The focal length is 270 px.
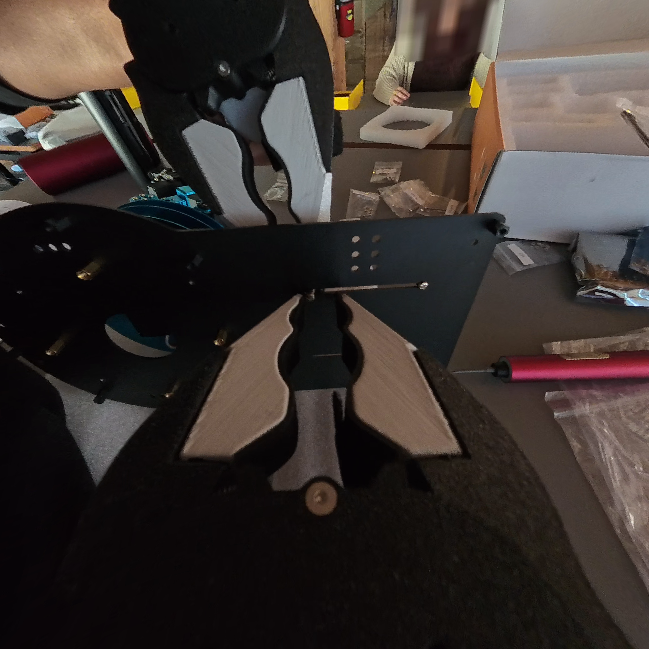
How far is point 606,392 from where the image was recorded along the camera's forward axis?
7.64 inches

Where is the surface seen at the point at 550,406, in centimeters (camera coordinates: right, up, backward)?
(16.1, -5.8, -19.4)

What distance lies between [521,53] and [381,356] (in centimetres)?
63.2

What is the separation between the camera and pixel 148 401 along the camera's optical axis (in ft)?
0.699

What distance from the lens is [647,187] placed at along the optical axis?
22.6 cm

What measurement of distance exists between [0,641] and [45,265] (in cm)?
16.8

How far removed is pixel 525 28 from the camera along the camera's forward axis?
532mm

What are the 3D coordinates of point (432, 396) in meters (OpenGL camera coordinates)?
(0.030, -0.020, -0.077)

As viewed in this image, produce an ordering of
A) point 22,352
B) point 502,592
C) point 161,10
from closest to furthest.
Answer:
point 502,592
point 161,10
point 22,352

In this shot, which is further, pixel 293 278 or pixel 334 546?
pixel 293 278

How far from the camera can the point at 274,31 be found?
0.115 meters

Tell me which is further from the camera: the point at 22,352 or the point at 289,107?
the point at 22,352

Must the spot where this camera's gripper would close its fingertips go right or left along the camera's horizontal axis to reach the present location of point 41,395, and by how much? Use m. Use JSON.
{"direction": "left", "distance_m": 0.185}

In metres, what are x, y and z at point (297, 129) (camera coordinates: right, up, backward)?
(-0.013, 0.093, -0.130)

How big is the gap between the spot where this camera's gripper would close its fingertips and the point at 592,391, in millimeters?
208

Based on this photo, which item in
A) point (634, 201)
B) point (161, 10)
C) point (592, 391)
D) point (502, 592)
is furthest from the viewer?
point (634, 201)

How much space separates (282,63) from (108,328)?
208 mm

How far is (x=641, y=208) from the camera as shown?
0.782ft

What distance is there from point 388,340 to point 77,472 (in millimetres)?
220

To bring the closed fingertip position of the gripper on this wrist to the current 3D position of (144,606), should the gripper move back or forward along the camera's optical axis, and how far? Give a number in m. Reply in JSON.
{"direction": "back", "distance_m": 0.113}

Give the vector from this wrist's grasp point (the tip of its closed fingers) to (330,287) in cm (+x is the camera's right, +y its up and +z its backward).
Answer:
(0.4, 0.5, 0.0)

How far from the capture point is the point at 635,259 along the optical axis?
22.9cm

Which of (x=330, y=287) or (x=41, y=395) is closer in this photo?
(x=330, y=287)

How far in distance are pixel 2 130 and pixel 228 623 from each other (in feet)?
10.950

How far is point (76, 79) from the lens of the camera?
22.0cm

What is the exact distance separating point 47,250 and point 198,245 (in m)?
0.071

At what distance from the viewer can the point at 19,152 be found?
202.2 cm
